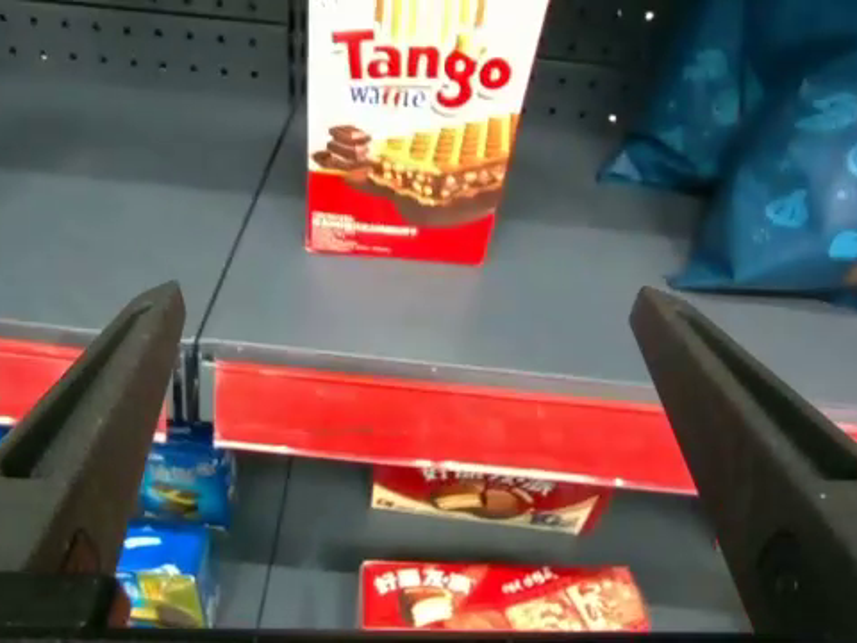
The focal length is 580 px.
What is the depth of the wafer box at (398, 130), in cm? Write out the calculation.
Real size ≈ 10.3 cm
Endpoints: (308, 130), (517, 132)
Size in pixels = sqrt((517 - 308)^2 + (132 - 130)^2) = 209 px
Distance = focal length * real size / size in pixels = 580 * 10.3 / 209 = 28.6 cm
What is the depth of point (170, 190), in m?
0.36
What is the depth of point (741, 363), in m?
0.10
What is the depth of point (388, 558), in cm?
62.7
